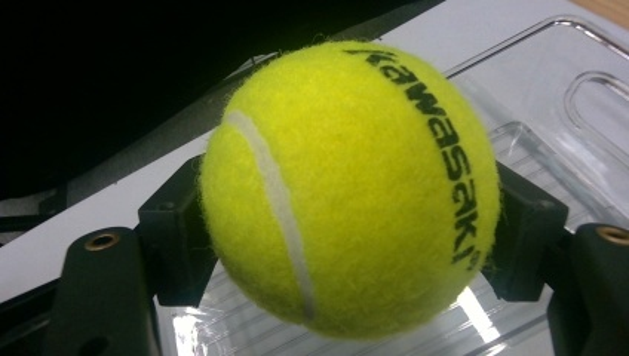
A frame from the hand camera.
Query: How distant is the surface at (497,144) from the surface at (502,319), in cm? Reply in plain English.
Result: 10.2 cm
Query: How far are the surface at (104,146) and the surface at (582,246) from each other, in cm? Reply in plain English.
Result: About 139.3 cm apart.
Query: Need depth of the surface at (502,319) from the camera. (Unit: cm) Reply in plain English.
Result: Roughly 15.7 cm from the viewpoint.
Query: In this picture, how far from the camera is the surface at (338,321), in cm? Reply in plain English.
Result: Its depth is about 5.1 cm.
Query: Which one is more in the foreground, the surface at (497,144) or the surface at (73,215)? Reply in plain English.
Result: The surface at (497,144), I think.
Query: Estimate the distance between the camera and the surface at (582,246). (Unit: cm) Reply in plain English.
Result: It's roughly 6.3 cm from the lens.
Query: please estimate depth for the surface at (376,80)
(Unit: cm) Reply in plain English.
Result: About 4.8 cm.
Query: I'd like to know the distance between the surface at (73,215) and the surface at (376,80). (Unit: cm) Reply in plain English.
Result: Straight line: 30.2 cm.
